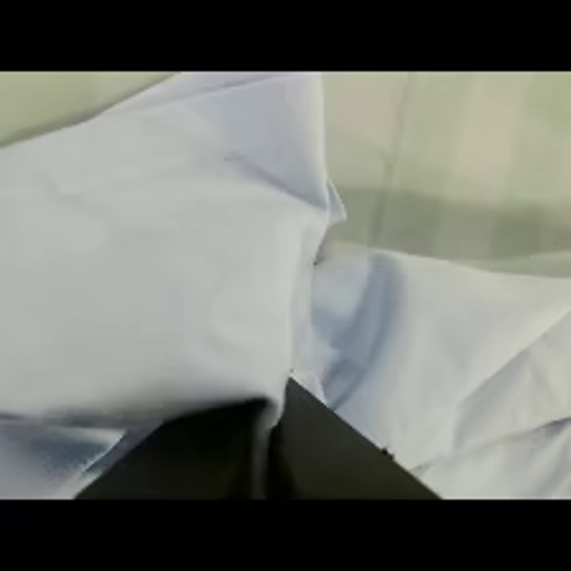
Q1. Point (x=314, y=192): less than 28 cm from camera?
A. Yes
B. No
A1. A

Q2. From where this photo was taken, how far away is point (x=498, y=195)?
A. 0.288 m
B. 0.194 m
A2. A

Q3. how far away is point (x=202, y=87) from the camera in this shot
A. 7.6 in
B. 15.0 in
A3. A

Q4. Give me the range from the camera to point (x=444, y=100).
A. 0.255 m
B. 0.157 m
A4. A

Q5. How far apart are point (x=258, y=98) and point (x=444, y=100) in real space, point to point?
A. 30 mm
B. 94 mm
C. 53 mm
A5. B

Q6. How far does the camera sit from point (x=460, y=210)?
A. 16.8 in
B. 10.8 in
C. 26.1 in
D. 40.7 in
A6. B

